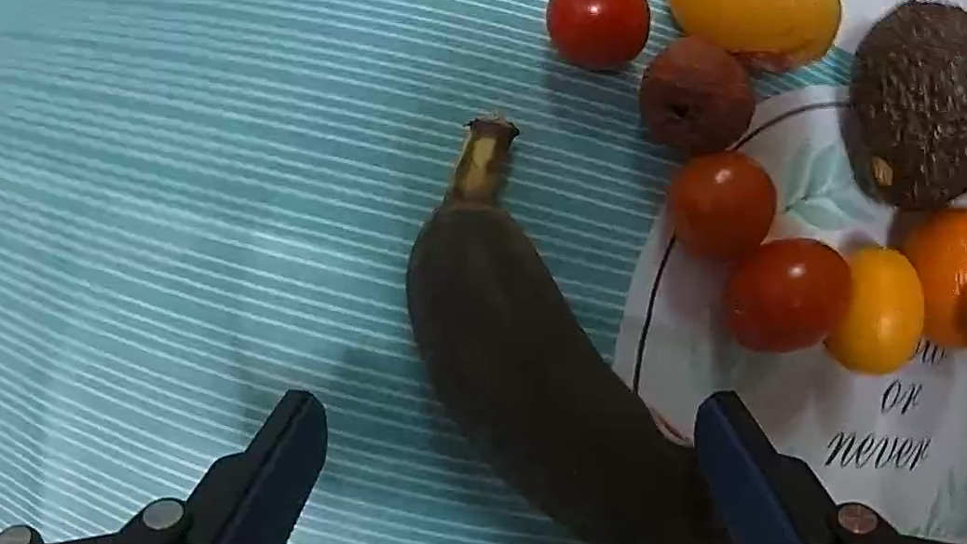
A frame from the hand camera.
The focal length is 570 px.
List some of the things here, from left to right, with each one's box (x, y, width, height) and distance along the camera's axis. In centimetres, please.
1. brown wrinkled fruit: [639, 36, 116, 120]; 12.1 cm
2. red cherry tomato: [668, 152, 109, 108]; 12.2 cm
3. red cherry tomato: [723, 238, 128, 113]; 11.6 cm
4. yellow round fruit: [824, 247, 101, 127]; 12.1 cm

